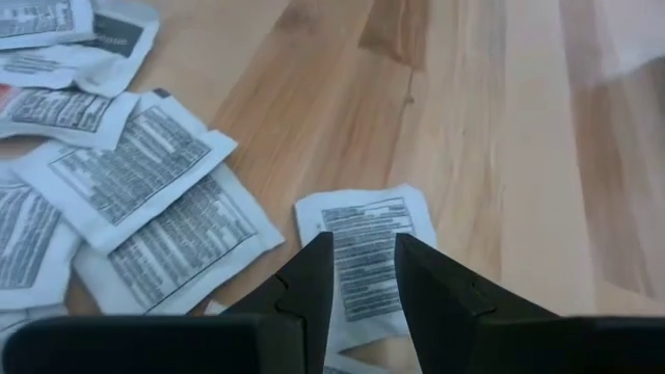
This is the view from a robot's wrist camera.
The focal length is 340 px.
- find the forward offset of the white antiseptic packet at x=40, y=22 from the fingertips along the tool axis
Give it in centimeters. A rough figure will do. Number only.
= 5
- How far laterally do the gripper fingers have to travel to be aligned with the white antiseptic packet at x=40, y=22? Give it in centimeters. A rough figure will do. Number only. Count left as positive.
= +13
